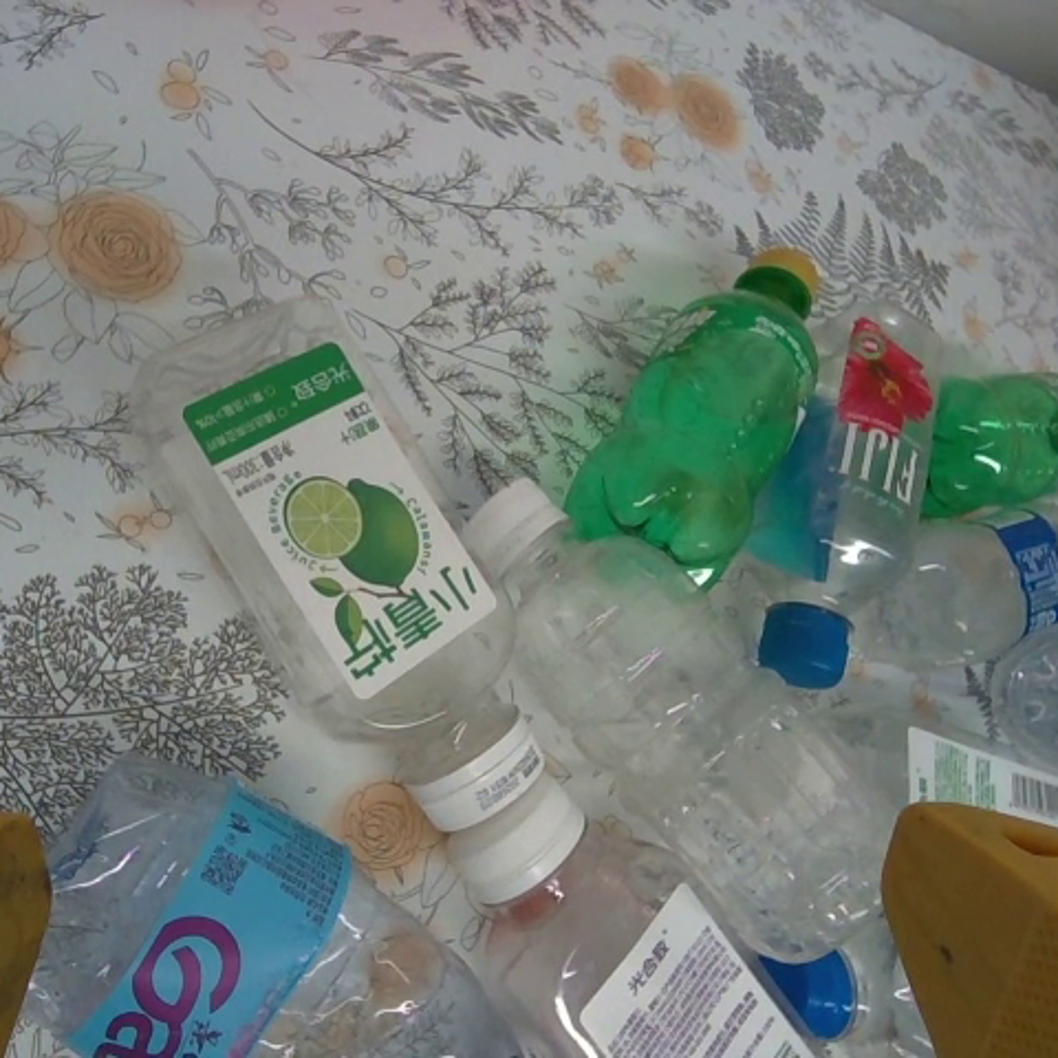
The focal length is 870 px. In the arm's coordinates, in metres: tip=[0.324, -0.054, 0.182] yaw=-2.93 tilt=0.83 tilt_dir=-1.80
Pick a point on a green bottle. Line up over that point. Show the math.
Green bottle: at (673, 479)
Spot straight below the gripper: (236, 818)
Gap right in the image ~ 0.134 m
Gap up in the image ~ 0.102 m
Image right, in the arm's axes = (cos(yaw), sin(yaw)) = (cos(-2.93), sin(-2.93)) = (-0.978, -0.210)
Image up, in the arm's axes = (-sin(yaw), cos(yaw)) = (0.210, -0.978)
Move = gap right * image right + gap up * image up = 0.134 * (-0.978, -0.210) + 0.102 * (0.210, -0.978) = (-0.110, -0.128) m
Target = tip + move = (0.324, -0.054) + (-0.110, -0.128) = (0.214, -0.182) m
Length of the move = sqrt((-0.110)**2 + (-0.128)**2) = 0.169 m
Already lined up (within 0.02 m)? 0.169 >= 0.02, so no
